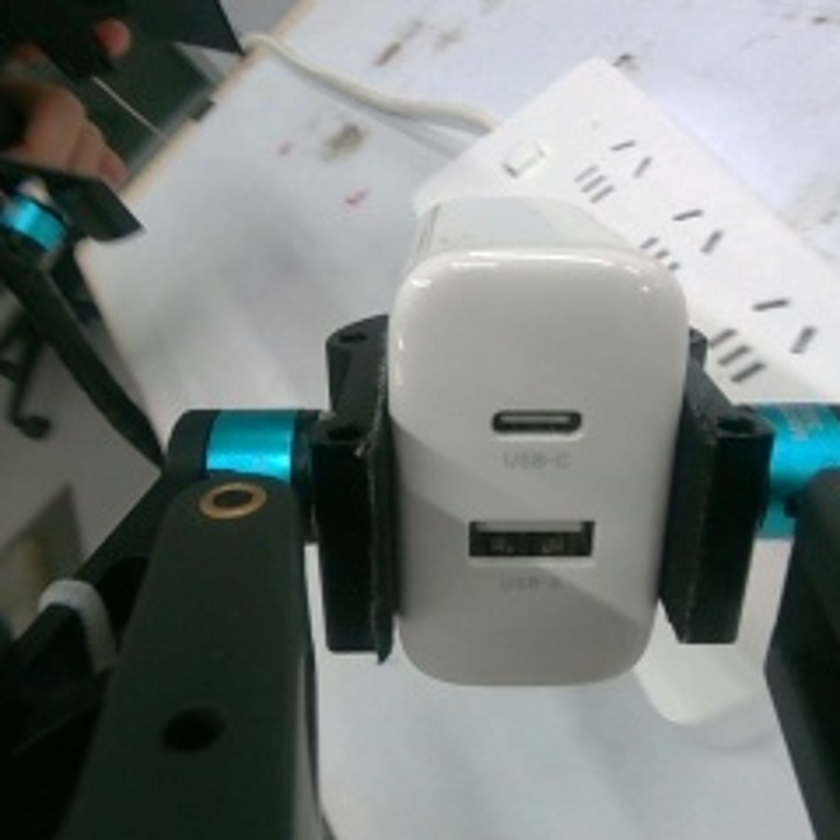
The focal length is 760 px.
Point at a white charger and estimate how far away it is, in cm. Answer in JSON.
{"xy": [537, 334], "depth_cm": 8.3}
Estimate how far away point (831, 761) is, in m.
0.07
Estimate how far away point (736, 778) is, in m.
0.17
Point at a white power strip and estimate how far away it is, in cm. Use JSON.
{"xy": [589, 148], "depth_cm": 24.8}
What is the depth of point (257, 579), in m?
0.06
